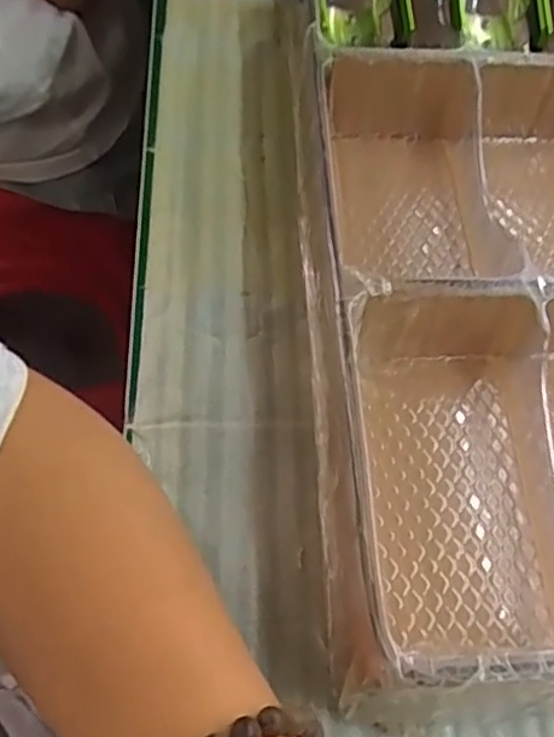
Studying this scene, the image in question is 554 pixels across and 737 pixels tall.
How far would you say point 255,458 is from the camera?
0.299m

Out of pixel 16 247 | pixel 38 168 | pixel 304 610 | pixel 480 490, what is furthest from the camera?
pixel 16 247

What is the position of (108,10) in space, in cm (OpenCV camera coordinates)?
(-15.8, -33.6, 70.1)

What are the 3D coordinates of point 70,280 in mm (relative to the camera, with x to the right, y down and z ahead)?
(-244, -103, 860)

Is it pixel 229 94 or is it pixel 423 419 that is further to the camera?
pixel 229 94

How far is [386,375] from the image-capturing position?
0.316 m

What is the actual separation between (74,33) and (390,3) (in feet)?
1.062

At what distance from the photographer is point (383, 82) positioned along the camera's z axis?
1.221 feet

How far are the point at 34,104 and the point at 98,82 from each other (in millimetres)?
62

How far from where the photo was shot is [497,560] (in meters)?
0.271

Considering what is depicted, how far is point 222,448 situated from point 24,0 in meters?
0.490

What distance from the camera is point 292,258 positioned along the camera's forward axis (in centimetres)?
35.8

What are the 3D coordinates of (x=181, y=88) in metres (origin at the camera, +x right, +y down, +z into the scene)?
(-0.054, -0.160, 0.424)

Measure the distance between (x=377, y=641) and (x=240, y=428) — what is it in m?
0.120

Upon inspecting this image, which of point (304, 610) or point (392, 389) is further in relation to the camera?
point (392, 389)

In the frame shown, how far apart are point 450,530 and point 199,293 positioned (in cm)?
16.3

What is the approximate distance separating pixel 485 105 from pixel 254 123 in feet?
0.418

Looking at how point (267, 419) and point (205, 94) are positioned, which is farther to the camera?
point (205, 94)

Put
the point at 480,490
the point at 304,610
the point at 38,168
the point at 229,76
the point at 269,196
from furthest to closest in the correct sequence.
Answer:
the point at 38,168 → the point at 229,76 → the point at 269,196 → the point at 480,490 → the point at 304,610

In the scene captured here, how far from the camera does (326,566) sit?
0.267 meters

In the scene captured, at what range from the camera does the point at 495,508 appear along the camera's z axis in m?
0.283

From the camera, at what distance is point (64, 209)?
744 mm

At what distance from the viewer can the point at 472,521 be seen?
0.278 meters
